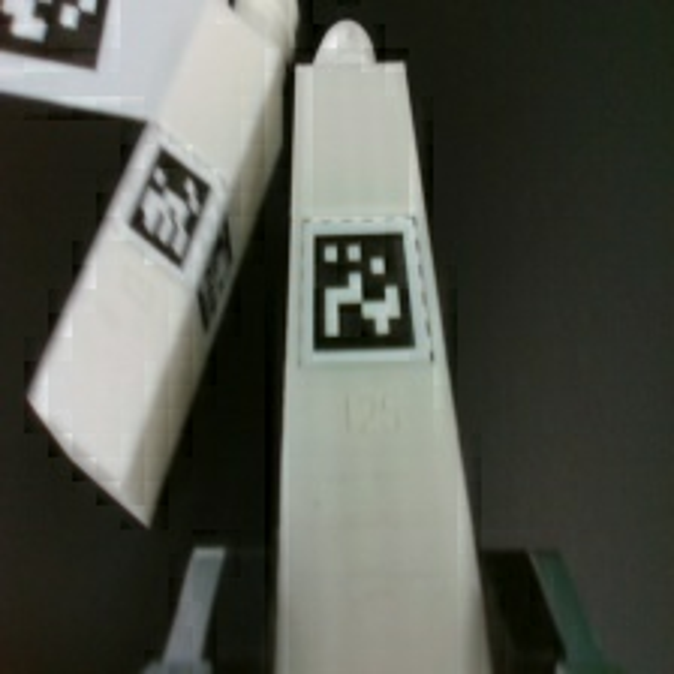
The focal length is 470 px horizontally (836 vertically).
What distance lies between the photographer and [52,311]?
0.170 metres

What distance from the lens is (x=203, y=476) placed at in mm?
162

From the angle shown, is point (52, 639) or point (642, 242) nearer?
point (52, 639)

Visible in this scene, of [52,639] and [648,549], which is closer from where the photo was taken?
[52,639]

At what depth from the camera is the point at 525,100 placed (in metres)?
0.223

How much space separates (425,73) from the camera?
0.220 metres

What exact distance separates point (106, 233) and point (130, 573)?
6.1cm

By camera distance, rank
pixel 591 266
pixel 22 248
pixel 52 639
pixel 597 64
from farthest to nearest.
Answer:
1. pixel 597 64
2. pixel 591 266
3. pixel 22 248
4. pixel 52 639

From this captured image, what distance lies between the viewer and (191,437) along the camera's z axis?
164 mm

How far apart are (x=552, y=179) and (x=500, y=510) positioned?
9.2cm

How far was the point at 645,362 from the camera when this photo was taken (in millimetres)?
194

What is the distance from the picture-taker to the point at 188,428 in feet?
0.542

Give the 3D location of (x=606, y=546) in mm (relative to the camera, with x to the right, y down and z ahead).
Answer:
(96, 44, 173)

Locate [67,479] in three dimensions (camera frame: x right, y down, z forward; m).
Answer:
(-0.090, 0.027, 0.156)

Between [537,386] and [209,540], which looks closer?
[209,540]

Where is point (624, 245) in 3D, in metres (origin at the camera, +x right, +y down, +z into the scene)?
(0.123, -0.021, 0.208)

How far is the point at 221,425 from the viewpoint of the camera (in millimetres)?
167

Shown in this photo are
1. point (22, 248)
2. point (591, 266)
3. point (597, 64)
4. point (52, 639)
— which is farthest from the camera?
point (597, 64)

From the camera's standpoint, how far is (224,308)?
178 millimetres

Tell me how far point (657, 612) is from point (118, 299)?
0.192 meters

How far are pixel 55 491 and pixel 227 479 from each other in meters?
0.054

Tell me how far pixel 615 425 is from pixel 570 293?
3.4cm

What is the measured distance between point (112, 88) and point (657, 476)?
9.16 inches
